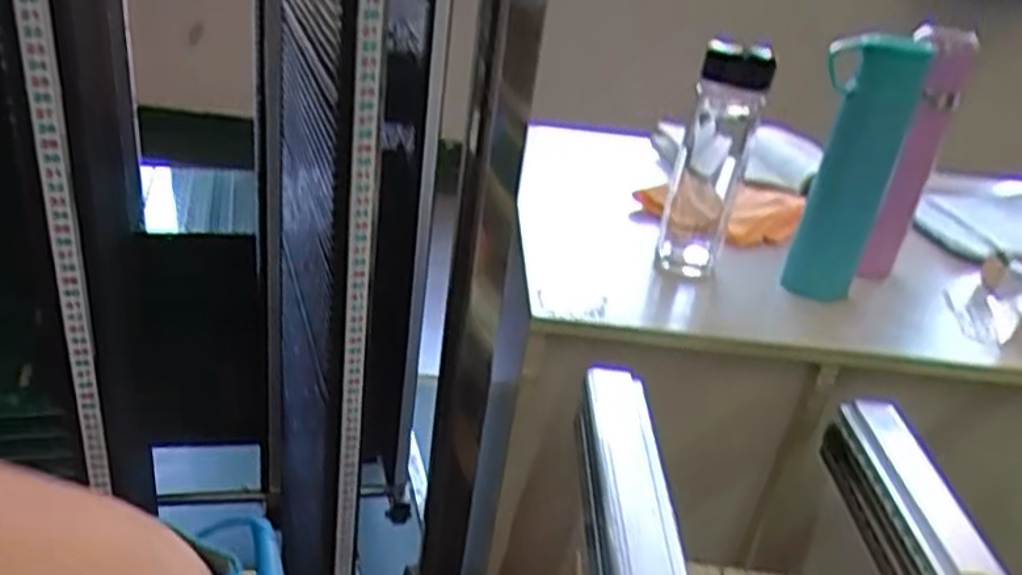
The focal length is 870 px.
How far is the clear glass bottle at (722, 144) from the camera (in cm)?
89.1
